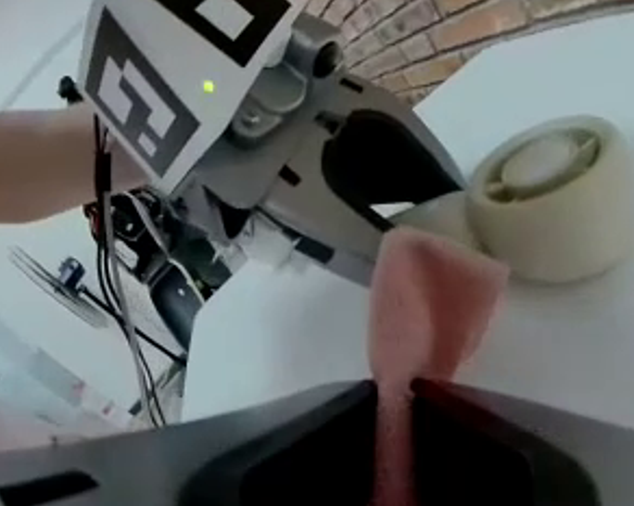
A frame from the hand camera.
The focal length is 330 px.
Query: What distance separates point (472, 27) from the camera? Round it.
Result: 42 cm
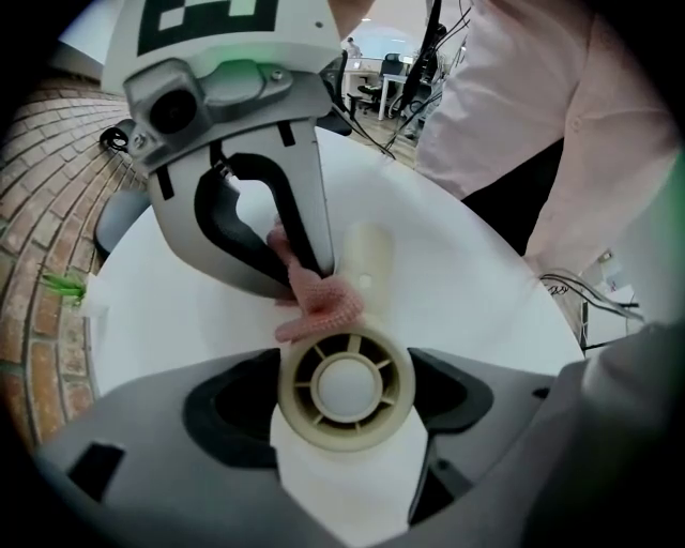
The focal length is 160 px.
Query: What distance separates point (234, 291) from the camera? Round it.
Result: 13 cm
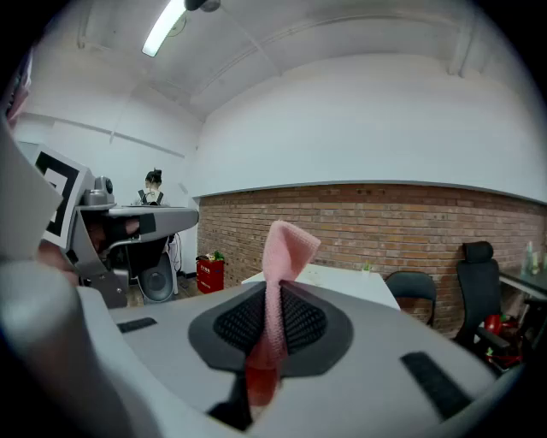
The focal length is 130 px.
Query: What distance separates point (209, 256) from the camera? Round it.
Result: 160 cm
